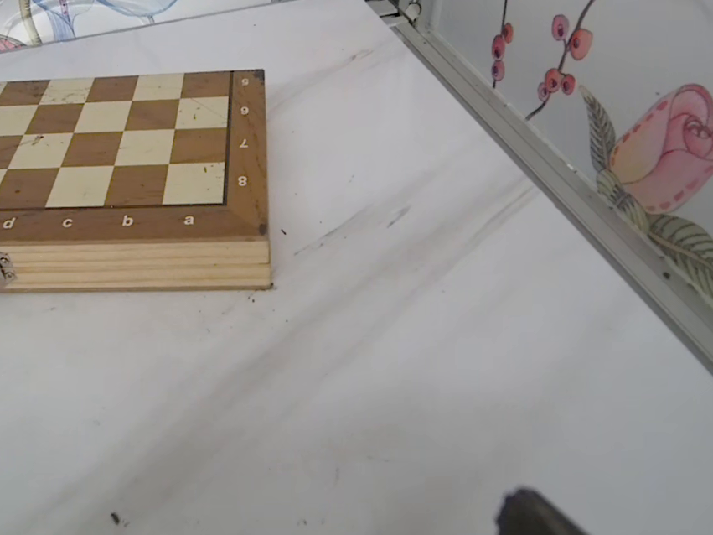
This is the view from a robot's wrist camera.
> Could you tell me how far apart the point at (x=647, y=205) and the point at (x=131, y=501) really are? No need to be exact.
0.30 metres.
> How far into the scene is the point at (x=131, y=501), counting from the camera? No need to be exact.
0.18 metres.
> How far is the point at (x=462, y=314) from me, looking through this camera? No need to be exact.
0.24 metres.
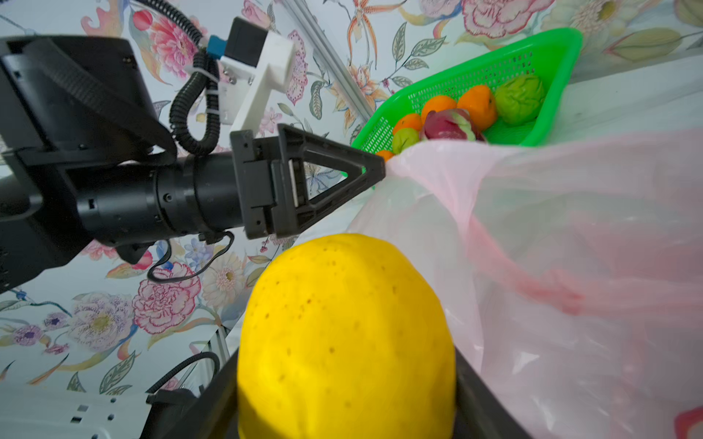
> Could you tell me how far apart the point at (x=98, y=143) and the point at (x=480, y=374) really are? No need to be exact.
0.35 metres.
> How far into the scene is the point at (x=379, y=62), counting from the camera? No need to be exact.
0.67 metres.
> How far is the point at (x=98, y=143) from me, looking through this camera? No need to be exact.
0.14 metres.
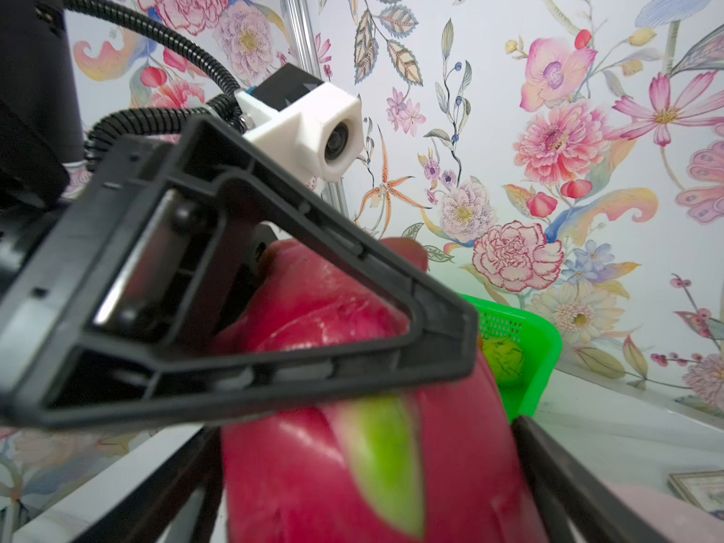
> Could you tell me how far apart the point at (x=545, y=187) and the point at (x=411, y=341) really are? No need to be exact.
0.52 metres.
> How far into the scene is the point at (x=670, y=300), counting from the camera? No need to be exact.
0.42 metres.
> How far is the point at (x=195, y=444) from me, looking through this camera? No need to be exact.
0.08 metres.
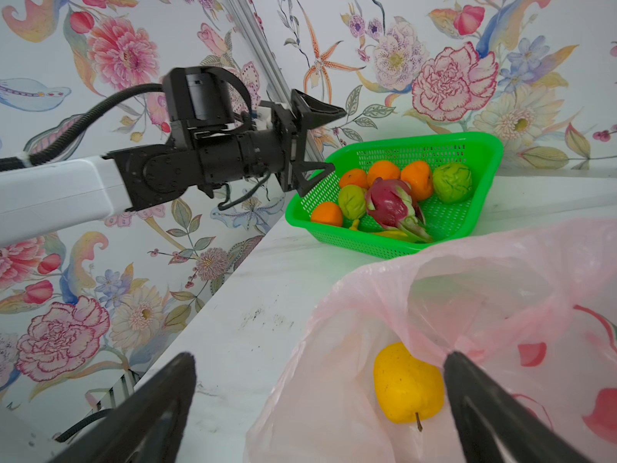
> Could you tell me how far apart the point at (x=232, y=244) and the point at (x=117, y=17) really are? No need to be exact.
0.52 metres.
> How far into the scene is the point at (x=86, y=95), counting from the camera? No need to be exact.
0.50 metres.
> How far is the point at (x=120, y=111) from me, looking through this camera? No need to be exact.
0.54 metres.
